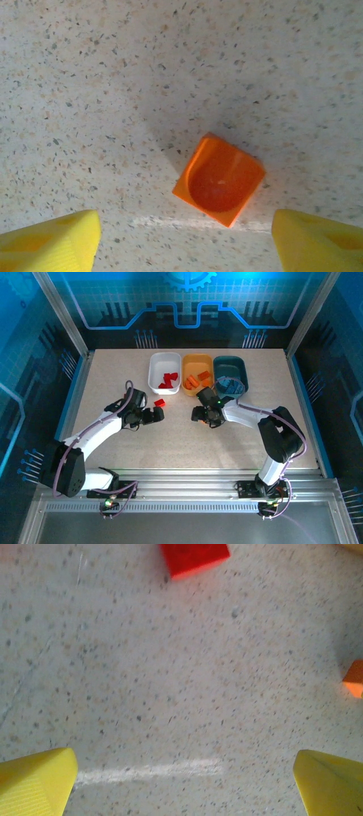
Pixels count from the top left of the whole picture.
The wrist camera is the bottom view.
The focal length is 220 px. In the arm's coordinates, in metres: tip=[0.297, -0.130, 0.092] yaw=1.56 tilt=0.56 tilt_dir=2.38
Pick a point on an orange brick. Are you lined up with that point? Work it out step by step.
Orange brick: at (354, 679)
Where the gripper would land: (143, 718)
Gap right in the image ≈ 0.229 m
Gap up in the image ≈ 0.023 m
Image right, in the arm's axes = (cos(yaw), sin(yaw)) = (cos(1.56), sin(1.56)) = (0.011, 1.000)
Image up, in the arm's axes = (-sin(yaw), cos(yaw)) = (-1.000, 0.011)
Move = gap right × image right + gap up × image up = 0.229 × (0.011, 1.000) + 0.023 × (-1.000, 0.011) = (-0.020, 0.229) m
New position = tip + move = (0.297, -0.130) + (-0.020, 0.229) = (0.277, 0.099) m
Length of the move = √((-0.020)² + 0.229²) = 0.230 m
Lined up (within 0.02 m)? 0.230 ≥ 0.02, so no
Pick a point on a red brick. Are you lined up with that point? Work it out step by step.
Red brick: at (194, 558)
Where the gripper would land: (143, 718)
Gap right in the image ≈ 0.031 m
Gap up in the image ≈ 0.110 m
Image right, in the arm's axes = (cos(yaw), sin(yaw)) = (cos(1.56), sin(1.56)) = (0.011, 1.000)
Image up, in the arm's axes = (-sin(yaw), cos(yaw)) = (-1.000, 0.011)
Move = gap right × image right + gap up × image up = 0.031 × (0.011, 1.000) + 0.110 × (-1.000, 0.011) = (-0.110, 0.032) m
New position = tip + move = (0.297, -0.130) + (-0.110, 0.032) = (0.187, -0.098) m
Length of the move = √((-0.110)² + 0.032²) = 0.115 m
Lined up (within 0.02 m)? 0.115 ≥ 0.02, so no
